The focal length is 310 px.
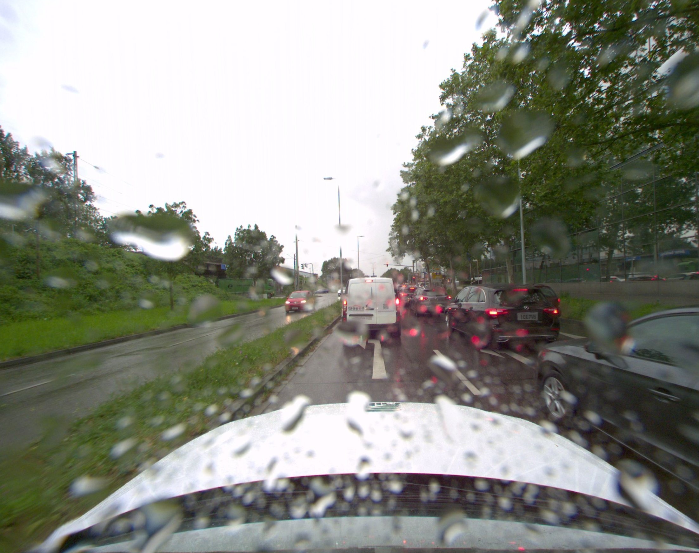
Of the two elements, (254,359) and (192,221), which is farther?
(192,221)

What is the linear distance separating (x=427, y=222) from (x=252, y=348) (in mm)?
16647

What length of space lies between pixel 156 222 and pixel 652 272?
3310 cm

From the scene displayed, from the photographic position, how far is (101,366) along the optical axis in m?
7.77

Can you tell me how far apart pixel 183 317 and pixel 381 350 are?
1377 cm

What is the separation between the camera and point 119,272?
1105 inches

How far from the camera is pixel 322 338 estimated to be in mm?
9187

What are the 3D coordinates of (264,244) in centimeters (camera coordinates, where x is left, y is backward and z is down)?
(948, -3585, -356)

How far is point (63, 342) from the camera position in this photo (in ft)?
35.3

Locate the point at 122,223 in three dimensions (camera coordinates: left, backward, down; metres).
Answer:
(53.33, -77.66, -12.13)

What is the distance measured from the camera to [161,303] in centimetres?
2494

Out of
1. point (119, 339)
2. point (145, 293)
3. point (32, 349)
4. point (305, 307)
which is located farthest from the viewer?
point (145, 293)

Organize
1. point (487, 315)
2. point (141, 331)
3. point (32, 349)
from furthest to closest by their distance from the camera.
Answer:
1. point (141, 331)
2. point (32, 349)
3. point (487, 315)

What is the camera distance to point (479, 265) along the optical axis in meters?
74.5

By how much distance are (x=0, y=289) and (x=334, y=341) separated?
2021cm

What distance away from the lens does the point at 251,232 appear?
35711 millimetres

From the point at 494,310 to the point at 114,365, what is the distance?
9143mm

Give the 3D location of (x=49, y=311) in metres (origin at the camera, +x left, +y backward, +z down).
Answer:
(15.31, -16.94, 1.81)

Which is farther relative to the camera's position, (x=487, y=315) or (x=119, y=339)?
(x=119, y=339)

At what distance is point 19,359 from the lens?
8.97 m

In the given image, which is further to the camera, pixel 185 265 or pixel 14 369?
pixel 185 265

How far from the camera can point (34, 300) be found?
18.0 m

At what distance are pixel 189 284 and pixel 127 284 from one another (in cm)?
898
